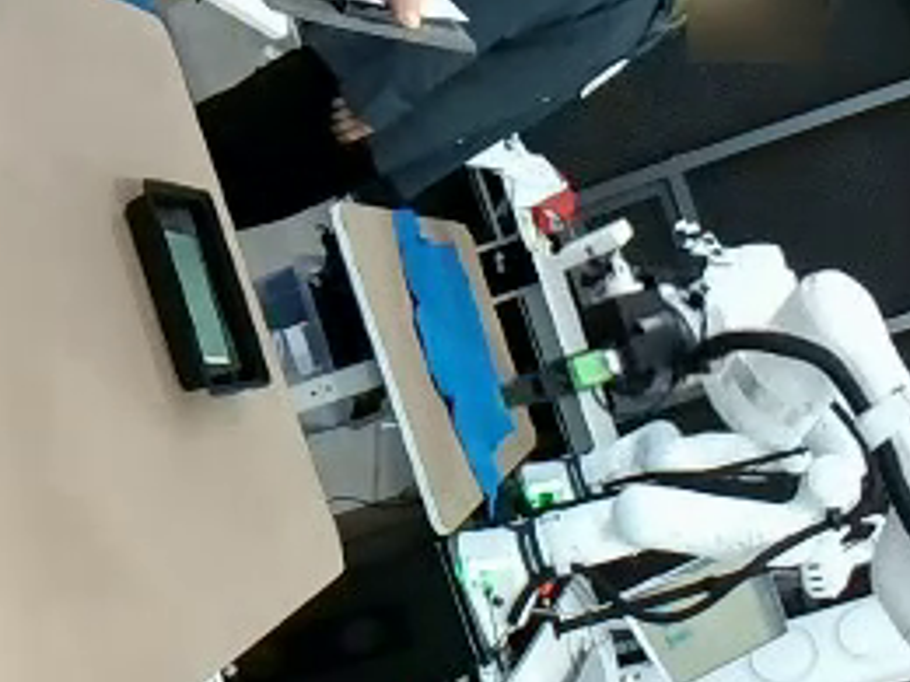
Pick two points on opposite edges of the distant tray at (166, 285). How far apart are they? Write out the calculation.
Actual size ≈ 18.9 cm
Edges: (163, 185), (228, 391)
Size in pixels = √((228 − 163)² + (391 − 185)²) = 216 px
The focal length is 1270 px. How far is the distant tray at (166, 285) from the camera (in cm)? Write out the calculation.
Depth = focal length × actual size / size in pixels = 1270 × 18.9 / 216 = 111.1 cm
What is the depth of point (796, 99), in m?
4.731
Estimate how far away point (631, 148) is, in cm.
489.7
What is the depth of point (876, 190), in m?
4.720
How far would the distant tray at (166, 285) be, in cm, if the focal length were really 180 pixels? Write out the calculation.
Depth = focal length × actual size / size in pixels = 180 × 18.9 / 216 = 15.7 cm
